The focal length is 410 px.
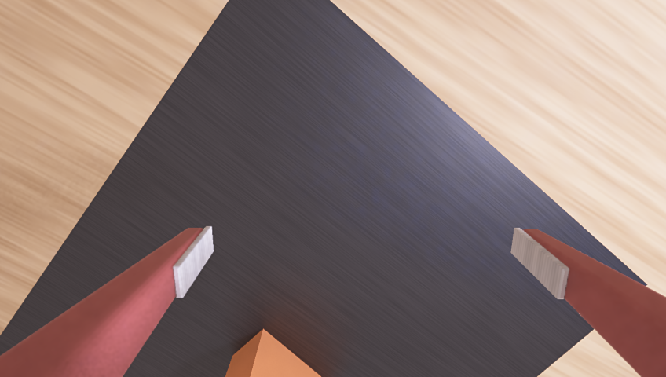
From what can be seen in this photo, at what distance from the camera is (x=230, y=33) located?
261mm

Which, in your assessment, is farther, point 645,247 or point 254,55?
point 645,247

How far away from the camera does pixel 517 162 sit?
0.28 m

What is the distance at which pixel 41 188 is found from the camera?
0.964 ft

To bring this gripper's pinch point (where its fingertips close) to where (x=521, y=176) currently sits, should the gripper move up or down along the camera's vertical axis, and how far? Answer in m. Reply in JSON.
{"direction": "up", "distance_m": 0.024}

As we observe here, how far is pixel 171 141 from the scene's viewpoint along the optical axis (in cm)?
28.2

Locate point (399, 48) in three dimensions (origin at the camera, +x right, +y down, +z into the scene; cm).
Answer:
(4.3, -9.0, 26.3)

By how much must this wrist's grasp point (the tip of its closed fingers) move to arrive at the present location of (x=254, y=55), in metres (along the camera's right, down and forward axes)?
(-0.060, -0.102, 0.139)

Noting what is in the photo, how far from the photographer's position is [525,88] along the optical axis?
0.27 metres

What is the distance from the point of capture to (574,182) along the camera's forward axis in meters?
0.29

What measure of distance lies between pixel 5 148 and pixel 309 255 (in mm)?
226

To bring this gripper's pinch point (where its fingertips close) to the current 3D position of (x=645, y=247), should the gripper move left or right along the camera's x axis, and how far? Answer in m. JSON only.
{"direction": "right", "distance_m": 0.222}

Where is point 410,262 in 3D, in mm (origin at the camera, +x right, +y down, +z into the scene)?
(58, 56, 308)

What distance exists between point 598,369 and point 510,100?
0.783ft

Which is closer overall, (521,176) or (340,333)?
(521,176)

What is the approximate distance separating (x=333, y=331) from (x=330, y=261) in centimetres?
6.1

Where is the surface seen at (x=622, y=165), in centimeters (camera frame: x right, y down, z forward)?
(20.1, -1.6, 28.5)

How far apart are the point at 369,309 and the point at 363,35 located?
0.20 metres

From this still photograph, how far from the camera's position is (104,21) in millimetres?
260

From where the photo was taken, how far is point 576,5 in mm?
255

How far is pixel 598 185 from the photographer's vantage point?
29.0 centimetres

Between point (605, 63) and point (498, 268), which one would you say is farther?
point (498, 268)

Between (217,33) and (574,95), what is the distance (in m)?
0.24

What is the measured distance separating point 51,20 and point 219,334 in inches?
9.83

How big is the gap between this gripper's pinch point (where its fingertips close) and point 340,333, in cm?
22.5
